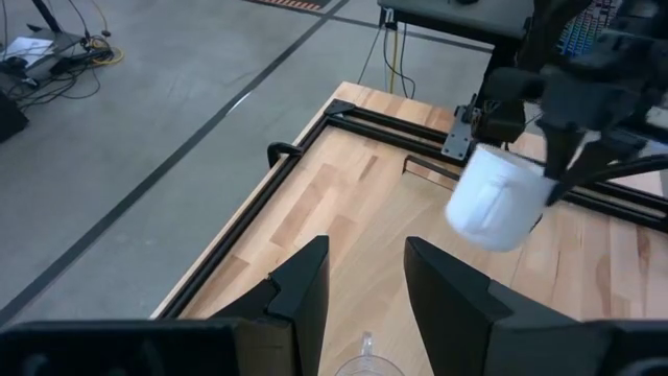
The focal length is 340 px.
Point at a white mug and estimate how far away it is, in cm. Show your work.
Position in the image: (495, 208)
Edges: (477, 243), (520, 156)
Span in the image = √((520 - 477)² + (243 - 156)²) = 97 px
Real span ≈ 9.7 cm
Distance from the camera = focal length · real span / span in the image = 340 · 9.7 / 97 = 34.0 cm
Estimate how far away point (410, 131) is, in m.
0.833
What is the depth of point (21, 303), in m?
1.410
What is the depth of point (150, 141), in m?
2.060
